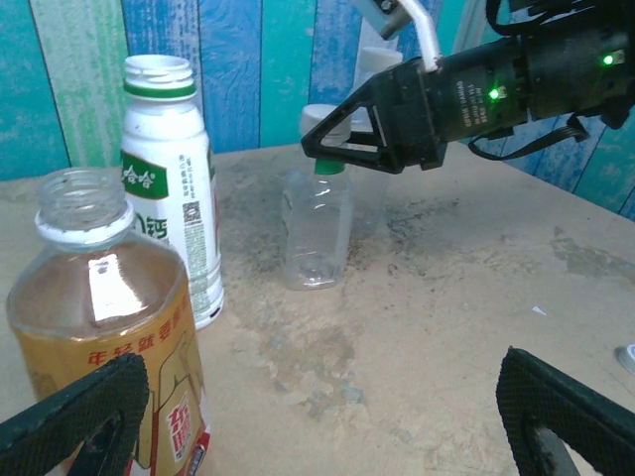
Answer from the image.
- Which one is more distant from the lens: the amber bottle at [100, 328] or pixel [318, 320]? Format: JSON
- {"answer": "pixel [318, 320]"}
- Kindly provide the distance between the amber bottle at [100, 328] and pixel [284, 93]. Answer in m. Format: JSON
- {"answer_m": 0.587}
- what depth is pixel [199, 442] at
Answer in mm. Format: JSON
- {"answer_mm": 223}
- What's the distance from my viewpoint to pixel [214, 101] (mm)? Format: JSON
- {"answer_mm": 591}
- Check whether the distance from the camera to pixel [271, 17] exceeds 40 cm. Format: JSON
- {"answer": true}
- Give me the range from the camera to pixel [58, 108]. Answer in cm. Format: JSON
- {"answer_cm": 48.3}
